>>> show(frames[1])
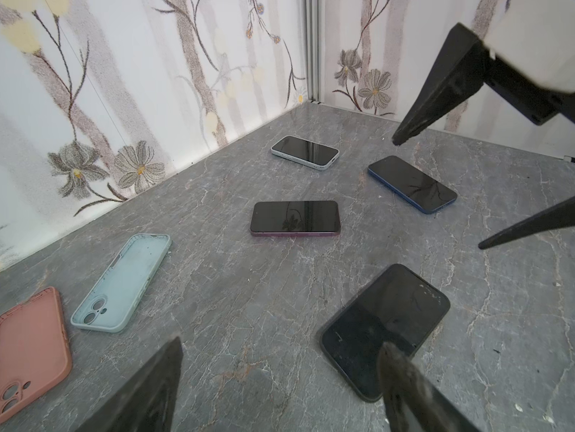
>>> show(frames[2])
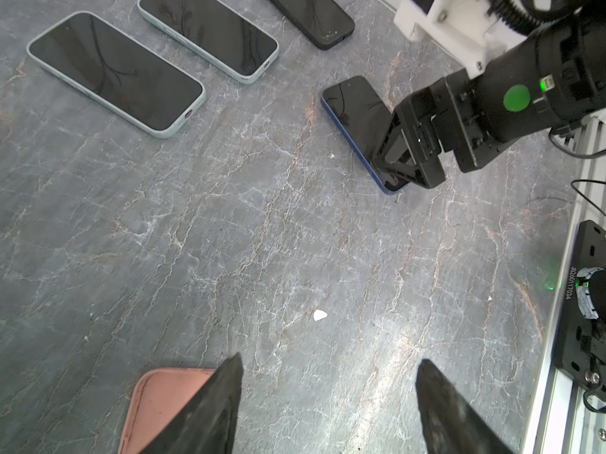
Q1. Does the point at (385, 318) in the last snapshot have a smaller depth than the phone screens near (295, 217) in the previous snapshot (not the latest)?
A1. Yes.

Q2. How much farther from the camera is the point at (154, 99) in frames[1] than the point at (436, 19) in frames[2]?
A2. 0.326 metres.

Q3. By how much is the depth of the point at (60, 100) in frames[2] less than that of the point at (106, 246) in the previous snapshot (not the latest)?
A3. 0.135 metres.

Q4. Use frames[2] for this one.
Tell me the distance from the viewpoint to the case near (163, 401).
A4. Approx. 0.206 metres.

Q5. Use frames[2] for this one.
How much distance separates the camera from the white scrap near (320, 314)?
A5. Approx. 0.238 metres.

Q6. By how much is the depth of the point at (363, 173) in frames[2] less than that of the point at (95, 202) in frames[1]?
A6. 0.198 metres.

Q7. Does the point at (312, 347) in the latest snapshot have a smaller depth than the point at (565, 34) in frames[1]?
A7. No.

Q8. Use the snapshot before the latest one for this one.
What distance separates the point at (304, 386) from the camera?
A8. Approx. 0.245 metres.

